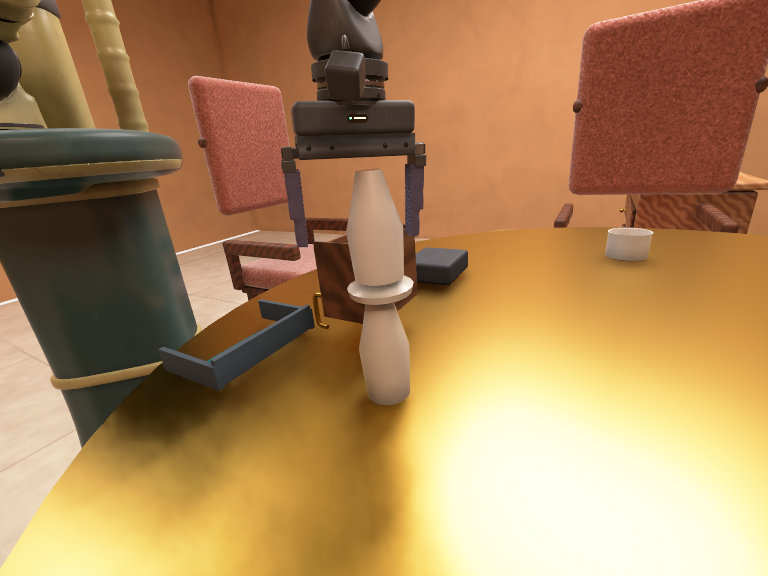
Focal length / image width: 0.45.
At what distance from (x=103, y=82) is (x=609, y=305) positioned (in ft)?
17.112

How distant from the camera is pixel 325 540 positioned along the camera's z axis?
281 millimetres

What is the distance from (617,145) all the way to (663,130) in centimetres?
14.1

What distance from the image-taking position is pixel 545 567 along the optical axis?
251mm

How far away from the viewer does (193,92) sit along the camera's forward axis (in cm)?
158.9

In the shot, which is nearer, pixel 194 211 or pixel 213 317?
pixel 213 317

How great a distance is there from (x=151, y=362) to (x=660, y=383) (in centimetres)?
90.1

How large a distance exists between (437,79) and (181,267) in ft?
11.254

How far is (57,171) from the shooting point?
0.489 m

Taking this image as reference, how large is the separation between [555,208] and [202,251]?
4250mm

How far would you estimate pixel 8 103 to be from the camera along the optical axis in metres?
0.555

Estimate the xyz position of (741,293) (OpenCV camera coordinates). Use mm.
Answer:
(617, 9, 622)

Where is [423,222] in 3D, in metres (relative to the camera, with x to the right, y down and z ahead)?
(0.476, -0.789, 4.340)

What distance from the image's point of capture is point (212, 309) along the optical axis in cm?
279.9

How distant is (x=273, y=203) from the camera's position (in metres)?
2.020

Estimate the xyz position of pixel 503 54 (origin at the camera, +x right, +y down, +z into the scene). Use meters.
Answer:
(1.110, -2.169, 3.346)

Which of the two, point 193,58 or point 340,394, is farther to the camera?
point 193,58

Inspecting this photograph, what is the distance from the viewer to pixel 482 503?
299 mm

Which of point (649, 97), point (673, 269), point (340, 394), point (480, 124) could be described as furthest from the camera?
point (480, 124)

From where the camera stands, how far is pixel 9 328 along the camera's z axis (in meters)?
2.768

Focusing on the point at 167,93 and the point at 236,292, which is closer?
the point at 236,292

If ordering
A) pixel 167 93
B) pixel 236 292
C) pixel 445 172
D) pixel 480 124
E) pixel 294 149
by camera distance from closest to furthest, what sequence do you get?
pixel 294 149
pixel 236 292
pixel 480 124
pixel 445 172
pixel 167 93

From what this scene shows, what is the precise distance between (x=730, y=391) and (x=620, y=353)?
11.1 centimetres
